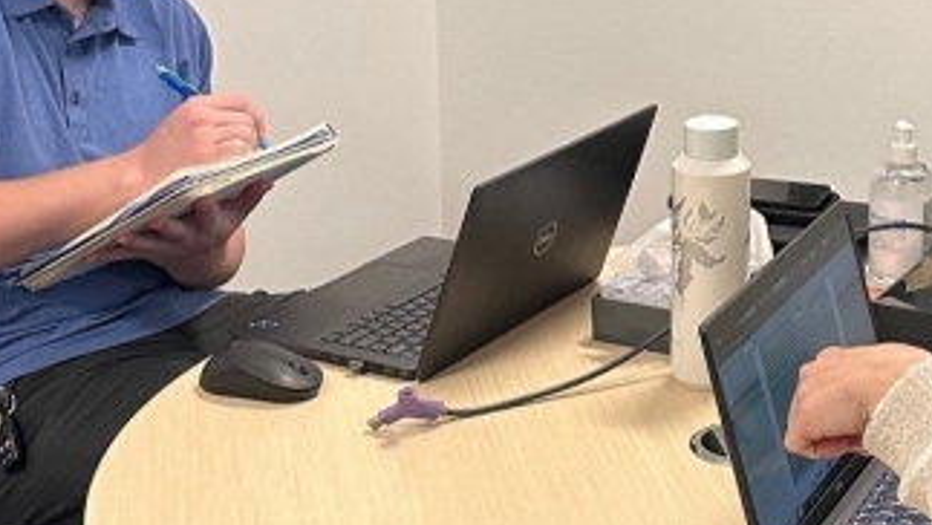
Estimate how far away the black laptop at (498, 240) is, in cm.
182.5
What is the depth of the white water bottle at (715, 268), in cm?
169.3
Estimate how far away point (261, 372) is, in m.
1.700
